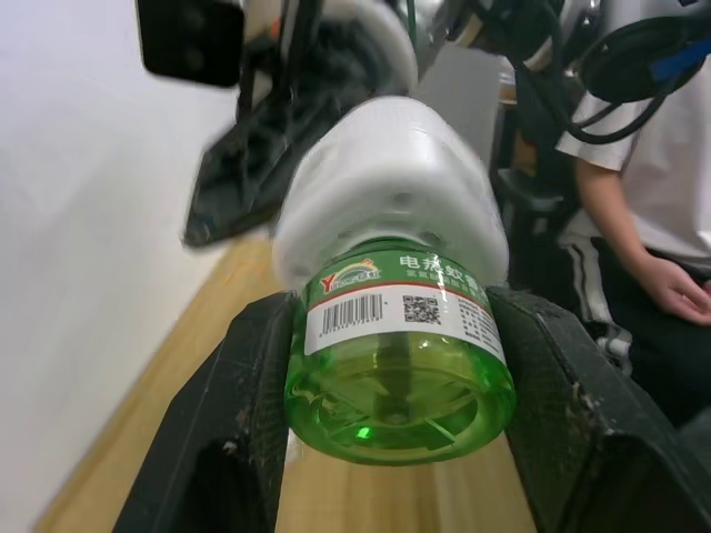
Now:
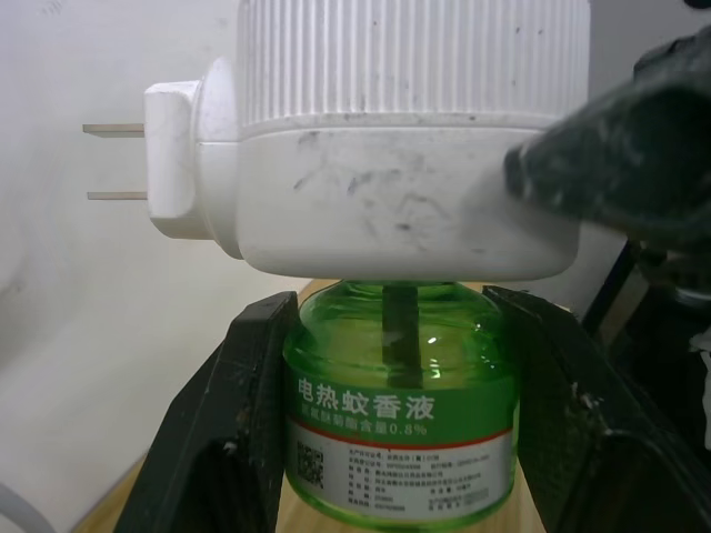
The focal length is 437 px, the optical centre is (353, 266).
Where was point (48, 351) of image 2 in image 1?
out of view
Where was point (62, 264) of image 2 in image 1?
out of view
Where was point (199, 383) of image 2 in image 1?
on the gripper
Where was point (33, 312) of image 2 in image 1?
out of view
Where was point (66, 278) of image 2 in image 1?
out of view
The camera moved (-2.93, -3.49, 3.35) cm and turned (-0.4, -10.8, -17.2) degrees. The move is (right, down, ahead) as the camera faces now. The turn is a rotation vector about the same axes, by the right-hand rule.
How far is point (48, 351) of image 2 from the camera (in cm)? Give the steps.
Same point in image 1: out of view, so can't triangulate
Depth ≈ 18.4 cm
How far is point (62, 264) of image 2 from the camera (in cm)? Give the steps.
Same point in image 1: out of view, so can't triangulate
Depth ≈ 17.9 cm
